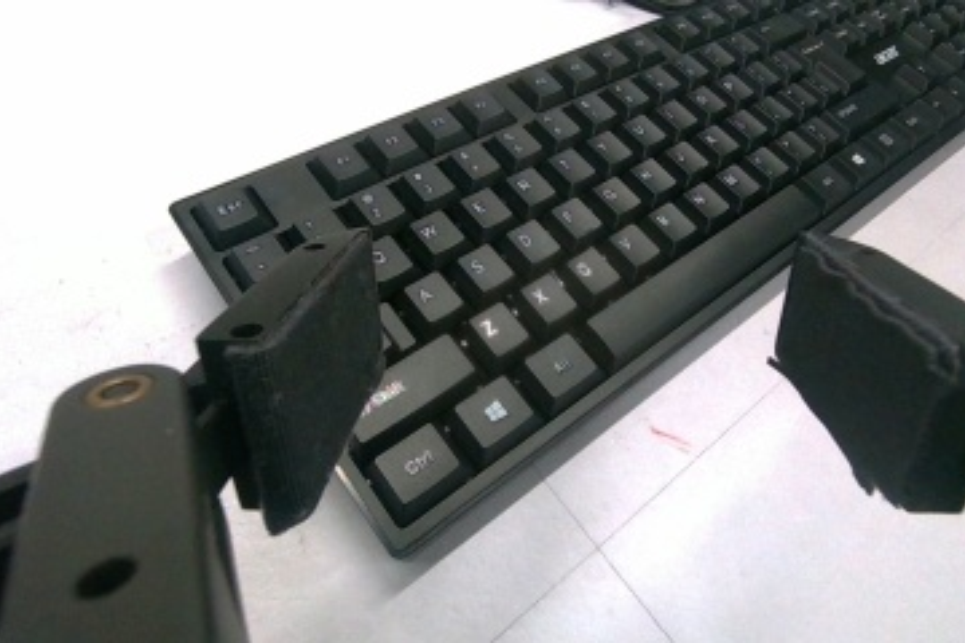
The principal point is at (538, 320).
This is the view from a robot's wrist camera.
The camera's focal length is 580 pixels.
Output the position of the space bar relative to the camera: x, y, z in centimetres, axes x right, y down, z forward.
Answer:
(4.1, -0.7, 18.5)
